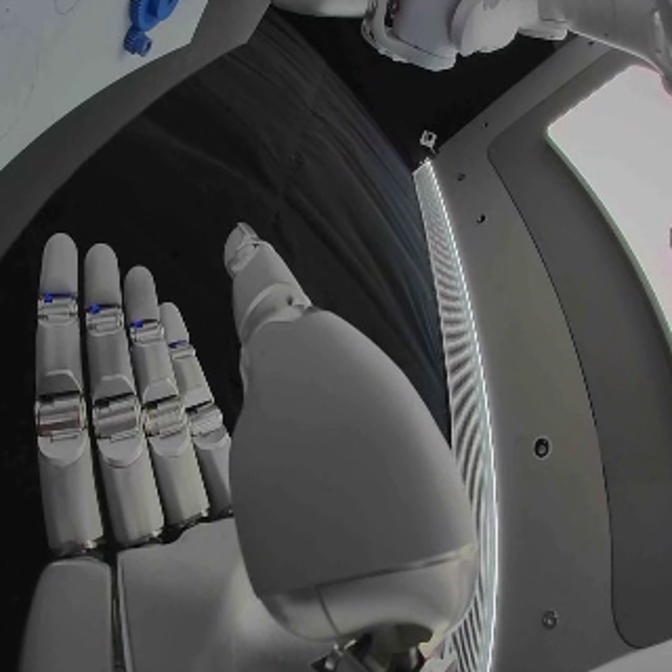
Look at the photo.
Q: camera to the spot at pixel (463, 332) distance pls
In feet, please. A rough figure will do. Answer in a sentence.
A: The spot at pixel (463, 332) sits 6 ft from the camera.
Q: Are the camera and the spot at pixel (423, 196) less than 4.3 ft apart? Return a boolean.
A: false
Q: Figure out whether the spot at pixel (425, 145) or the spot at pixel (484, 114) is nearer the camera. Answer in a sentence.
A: Measured from the camera, the closer of the spot at pixel (484, 114) and the spot at pixel (425, 145) is the spot at pixel (484, 114).
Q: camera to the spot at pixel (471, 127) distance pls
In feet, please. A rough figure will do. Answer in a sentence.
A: The camera is separated from the spot at pixel (471, 127) by 8 ft.
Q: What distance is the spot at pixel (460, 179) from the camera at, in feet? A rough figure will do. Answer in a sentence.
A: The distance from the camera to the spot at pixel (460, 179) is 8 ft.
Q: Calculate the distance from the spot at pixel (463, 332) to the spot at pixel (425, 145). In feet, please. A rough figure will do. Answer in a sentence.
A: The spot at pixel (463, 332) and the spot at pixel (425, 145) are 7 ft apart.
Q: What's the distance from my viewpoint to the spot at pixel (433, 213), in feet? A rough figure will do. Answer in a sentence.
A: From the look of it, the spot at pixel (433, 213) is 8 ft from the camera.
